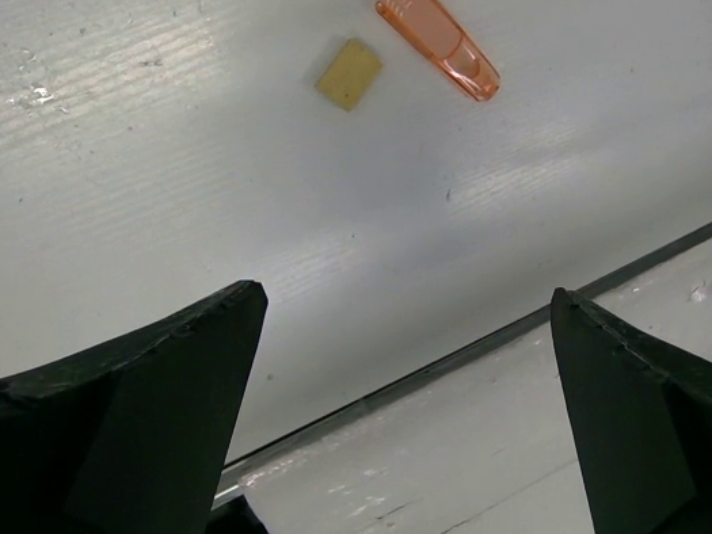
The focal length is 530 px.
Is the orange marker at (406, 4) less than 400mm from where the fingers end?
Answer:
Yes
